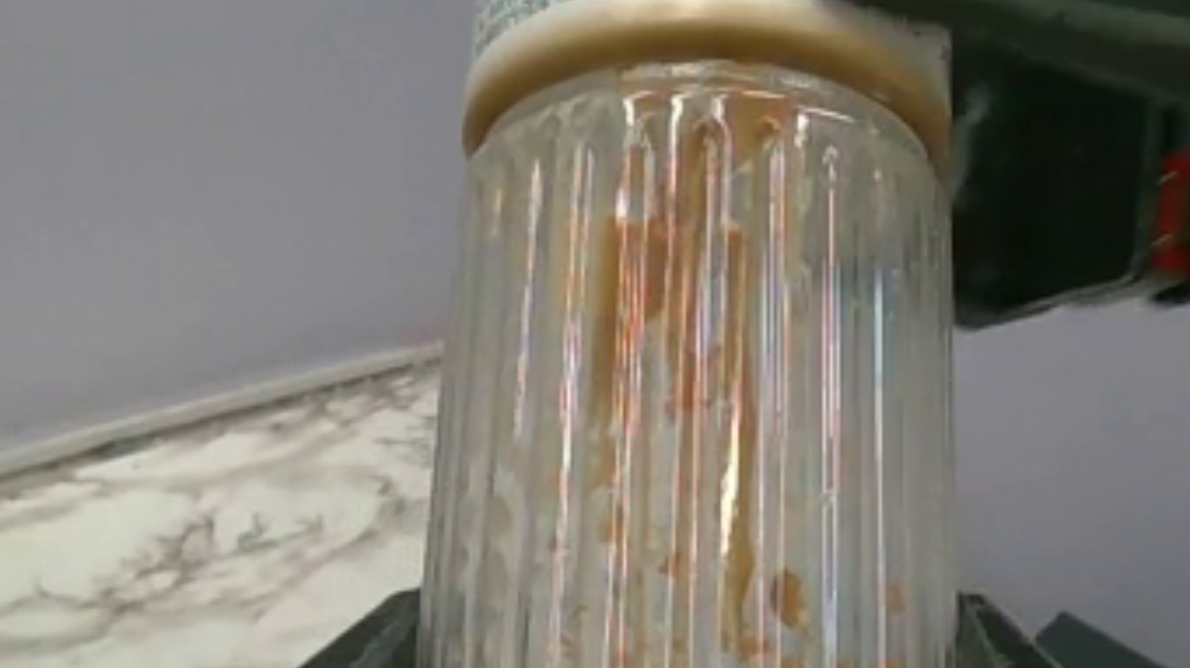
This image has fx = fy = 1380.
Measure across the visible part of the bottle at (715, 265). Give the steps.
Real size ≈ 4.8 cm
Opposite edges: (463, 265), (946, 265)
Size in pixels = 946 - 463 = 483 px
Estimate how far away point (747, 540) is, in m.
0.115
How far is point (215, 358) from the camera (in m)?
0.817
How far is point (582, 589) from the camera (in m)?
0.115
